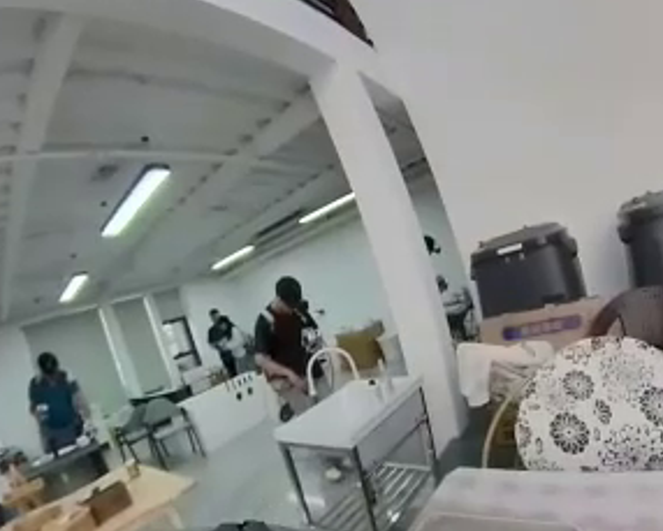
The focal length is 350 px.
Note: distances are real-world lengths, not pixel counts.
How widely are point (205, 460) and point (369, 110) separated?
3568mm

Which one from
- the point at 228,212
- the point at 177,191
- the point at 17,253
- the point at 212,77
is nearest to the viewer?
the point at 212,77

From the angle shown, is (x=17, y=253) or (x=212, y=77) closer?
(x=212, y=77)

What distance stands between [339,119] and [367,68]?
1.980 ft

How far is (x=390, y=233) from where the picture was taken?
79.75 inches

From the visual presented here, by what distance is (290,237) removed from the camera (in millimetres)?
5103

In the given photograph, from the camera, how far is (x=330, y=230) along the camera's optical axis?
5513 mm

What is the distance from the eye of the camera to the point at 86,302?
13.549ft

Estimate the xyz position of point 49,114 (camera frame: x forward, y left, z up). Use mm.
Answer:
(1367, 1293, 830)

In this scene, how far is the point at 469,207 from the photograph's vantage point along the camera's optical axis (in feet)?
8.579

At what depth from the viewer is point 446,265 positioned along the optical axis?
4913 millimetres

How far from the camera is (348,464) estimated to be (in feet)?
7.790

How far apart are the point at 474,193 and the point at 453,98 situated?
692 mm

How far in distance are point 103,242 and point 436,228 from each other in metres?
4.238

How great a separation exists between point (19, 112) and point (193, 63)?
101.4 cm

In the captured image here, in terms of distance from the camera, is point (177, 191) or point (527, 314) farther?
point (177, 191)

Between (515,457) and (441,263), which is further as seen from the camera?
(441,263)

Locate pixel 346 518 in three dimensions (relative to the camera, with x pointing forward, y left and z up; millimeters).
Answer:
(1494, -138, -1244)

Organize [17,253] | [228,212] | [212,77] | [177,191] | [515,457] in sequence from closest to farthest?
[515,457]
[212,77]
[17,253]
[177,191]
[228,212]

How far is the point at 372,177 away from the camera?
2053mm

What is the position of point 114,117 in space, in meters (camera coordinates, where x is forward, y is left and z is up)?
(1.939, 1.284, 1.010)

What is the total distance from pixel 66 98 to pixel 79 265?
284.5 cm

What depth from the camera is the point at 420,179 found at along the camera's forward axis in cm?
504.5
